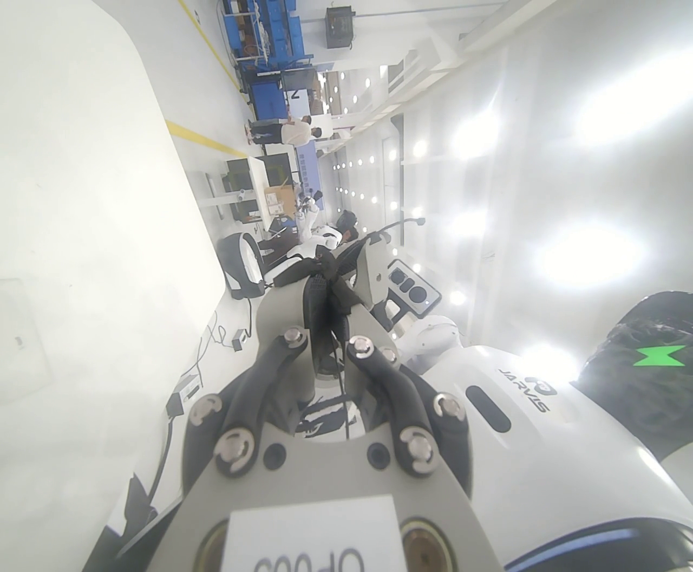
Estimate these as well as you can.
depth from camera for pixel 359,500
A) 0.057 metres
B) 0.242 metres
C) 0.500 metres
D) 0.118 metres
A) 0.057 metres
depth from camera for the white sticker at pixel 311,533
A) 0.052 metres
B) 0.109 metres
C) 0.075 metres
A) 0.052 metres
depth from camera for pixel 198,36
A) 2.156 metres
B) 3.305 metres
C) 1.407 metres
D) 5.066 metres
B) 3.305 metres
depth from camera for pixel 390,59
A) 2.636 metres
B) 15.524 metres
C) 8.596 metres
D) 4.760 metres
D) 4.760 metres
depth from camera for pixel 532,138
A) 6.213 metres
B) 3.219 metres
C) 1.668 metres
B) 3.219 metres
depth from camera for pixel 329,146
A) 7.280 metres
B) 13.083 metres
A) 7.280 metres
